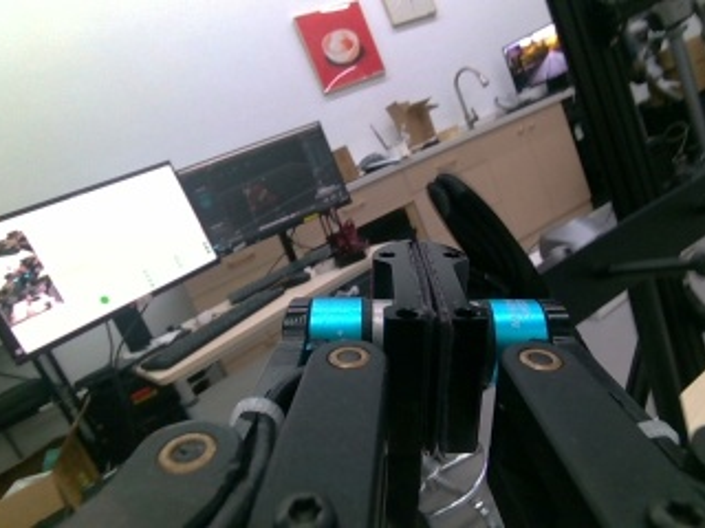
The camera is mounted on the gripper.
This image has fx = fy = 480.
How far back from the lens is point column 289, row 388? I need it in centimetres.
Roughly 7.6 cm
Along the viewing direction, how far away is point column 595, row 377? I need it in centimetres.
Roughly 7.0 cm
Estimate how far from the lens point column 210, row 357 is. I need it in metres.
Roughly 1.168 m
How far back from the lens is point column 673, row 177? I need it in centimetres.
Roughly 275.0 cm
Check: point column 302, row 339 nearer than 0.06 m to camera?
No
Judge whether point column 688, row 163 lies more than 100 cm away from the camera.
Yes
